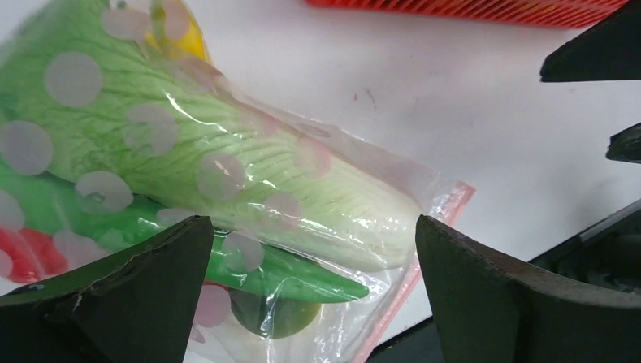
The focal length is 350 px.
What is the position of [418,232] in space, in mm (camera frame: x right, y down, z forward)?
(41, 22, 145)

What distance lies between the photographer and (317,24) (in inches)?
13.83

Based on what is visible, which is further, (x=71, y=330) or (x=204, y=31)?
(x=204, y=31)

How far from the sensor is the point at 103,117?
0.550ft

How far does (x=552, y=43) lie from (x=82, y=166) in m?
0.539

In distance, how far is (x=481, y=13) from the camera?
15.11 inches

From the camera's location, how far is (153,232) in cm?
18.5

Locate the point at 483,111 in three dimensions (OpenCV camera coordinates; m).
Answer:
(0.190, -0.080, 0.406)

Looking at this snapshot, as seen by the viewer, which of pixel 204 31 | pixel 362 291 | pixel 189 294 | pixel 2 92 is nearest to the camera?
pixel 189 294

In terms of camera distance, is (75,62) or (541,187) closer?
(75,62)

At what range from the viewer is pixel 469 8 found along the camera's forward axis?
363mm

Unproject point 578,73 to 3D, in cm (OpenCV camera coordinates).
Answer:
(15.2, -6.3, 20.4)

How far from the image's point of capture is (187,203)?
0.188 meters

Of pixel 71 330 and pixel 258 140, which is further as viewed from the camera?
pixel 258 140

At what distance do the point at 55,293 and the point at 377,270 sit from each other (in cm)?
20.1

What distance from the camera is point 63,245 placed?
185mm

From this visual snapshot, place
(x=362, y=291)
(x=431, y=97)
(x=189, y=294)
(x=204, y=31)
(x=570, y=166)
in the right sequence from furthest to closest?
(x=570, y=166)
(x=431, y=97)
(x=204, y=31)
(x=362, y=291)
(x=189, y=294)

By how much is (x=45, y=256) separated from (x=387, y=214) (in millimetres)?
205

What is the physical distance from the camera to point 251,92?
32.3 centimetres

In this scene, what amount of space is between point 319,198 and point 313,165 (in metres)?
0.020

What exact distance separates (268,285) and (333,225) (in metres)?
0.054

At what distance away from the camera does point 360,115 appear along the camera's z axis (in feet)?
1.165
